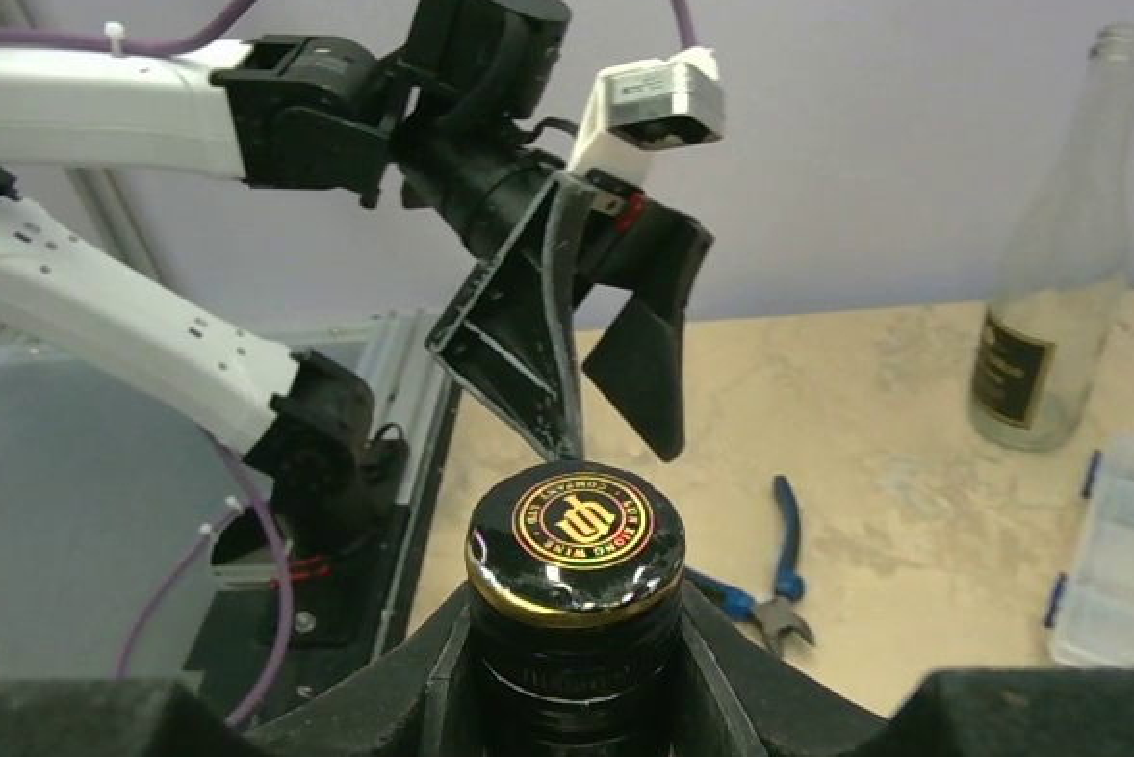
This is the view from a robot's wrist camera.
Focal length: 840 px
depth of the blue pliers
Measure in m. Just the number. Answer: 0.535
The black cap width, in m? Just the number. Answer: 0.027
